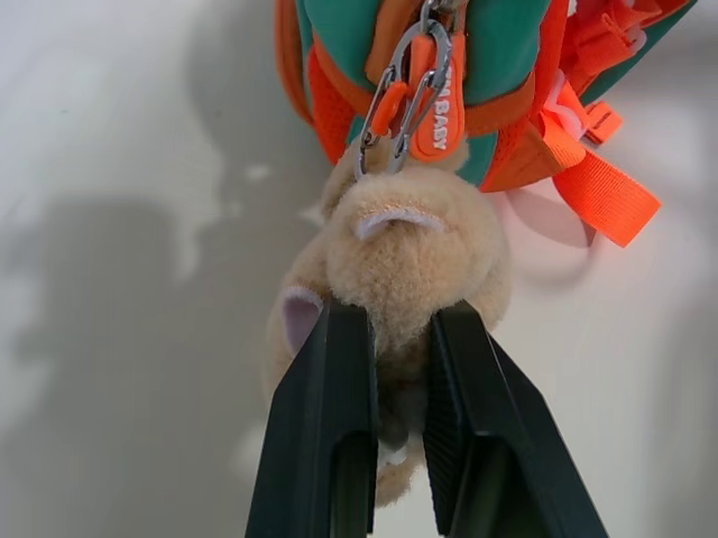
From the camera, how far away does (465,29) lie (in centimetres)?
9.3

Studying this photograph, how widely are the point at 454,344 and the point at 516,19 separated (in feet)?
0.236

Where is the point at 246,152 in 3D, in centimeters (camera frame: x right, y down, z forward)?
(-5.9, -6.2, 23.2)

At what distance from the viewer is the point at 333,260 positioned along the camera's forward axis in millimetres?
82

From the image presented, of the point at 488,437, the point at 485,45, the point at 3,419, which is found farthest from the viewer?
the point at 3,419

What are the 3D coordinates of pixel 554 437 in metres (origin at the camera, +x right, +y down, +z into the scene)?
(0.028, 0.024, 0.063)

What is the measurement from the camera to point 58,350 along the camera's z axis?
0.199m

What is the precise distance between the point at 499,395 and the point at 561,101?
16.8cm

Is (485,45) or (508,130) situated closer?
(485,45)

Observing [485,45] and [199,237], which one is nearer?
[485,45]

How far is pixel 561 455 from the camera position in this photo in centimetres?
6.1

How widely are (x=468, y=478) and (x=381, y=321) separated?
0.028m

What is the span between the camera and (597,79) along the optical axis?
0.670 ft

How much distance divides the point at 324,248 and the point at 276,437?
0.123 ft

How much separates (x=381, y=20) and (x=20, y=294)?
210 mm

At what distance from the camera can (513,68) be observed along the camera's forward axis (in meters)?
0.102

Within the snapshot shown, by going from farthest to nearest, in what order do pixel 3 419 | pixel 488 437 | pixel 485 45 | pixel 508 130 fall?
pixel 3 419 > pixel 508 130 > pixel 485 45 > pixel 488 437

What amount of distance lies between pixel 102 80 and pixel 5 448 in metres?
0.197

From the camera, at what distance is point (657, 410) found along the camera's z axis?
7.74 inches

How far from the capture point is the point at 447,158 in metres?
0.094

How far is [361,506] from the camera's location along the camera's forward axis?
0.064 meters

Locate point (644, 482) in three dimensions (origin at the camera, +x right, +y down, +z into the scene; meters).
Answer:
(0.122, 0.091, 0.187)

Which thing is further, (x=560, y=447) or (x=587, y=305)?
(x=587, y=305)
